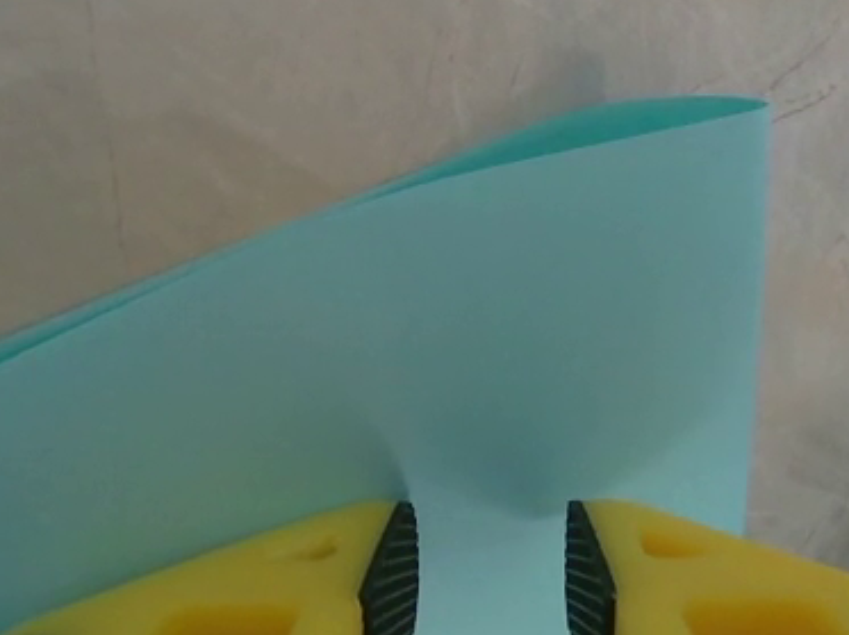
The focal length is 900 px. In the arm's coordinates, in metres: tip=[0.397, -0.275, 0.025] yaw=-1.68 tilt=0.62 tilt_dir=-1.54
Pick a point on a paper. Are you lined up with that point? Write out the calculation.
Paper: at (508, 333)
Where the gripper would land, going straight down: (466, 523)
Error right in the image ≈ 0.004 m
Error up in the image ≈ 0.023 m
Image right, in the arm's axes = (cos(yaw), sin(yaw)) = (cos(-1.68), sin(-1.68)) = (-0.109, -0.994)
Image up, in the arm's axes = (-sin(yaw), cos(yaw)) = (0.994, -0.109)
Move = error right × image right + error up × image up = 0.004 × (-0.109, -0.994) + 0.023 × (0.994, -0.109) = (0.022, -0.006) m
Goal = tip + move = (0.397, -0.275) + (0.022, -0.006) = (0.419, -0.281) m
Distance to move = √(0.022² + (-0.006)²) = 0.023 m
Lined up (within 0.02 m)? 0.023 ≥ 0.02, so no
